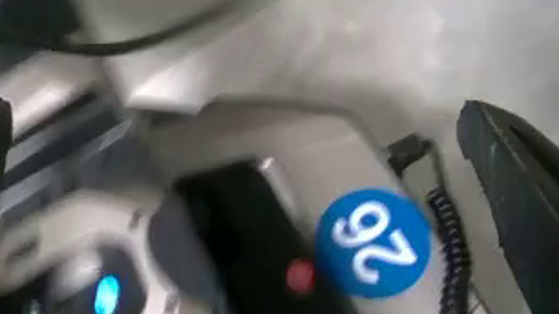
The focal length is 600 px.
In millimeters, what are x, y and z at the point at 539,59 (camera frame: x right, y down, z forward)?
(322, -124, 795)

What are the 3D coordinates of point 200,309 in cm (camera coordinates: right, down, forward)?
(-4.6, 8.6, 33.8)

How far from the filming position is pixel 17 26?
1.417 ft

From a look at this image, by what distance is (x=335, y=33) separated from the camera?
895 mm

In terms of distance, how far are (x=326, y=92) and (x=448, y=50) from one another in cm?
17.0

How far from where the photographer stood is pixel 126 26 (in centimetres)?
84.8

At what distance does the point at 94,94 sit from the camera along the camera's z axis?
406mm

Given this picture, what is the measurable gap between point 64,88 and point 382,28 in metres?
0.565

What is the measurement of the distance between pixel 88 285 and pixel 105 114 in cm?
12.3

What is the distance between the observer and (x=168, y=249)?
344 millimetres

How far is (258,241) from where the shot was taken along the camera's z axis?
0.570 meters

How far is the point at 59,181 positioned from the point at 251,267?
222 mm

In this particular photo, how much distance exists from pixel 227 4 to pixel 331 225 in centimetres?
47.5

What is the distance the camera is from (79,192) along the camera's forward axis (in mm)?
394

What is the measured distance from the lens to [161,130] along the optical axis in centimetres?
65.1

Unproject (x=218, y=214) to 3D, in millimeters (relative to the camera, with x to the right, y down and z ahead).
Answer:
(-63, 57, 598)

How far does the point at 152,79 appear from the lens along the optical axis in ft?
3.215
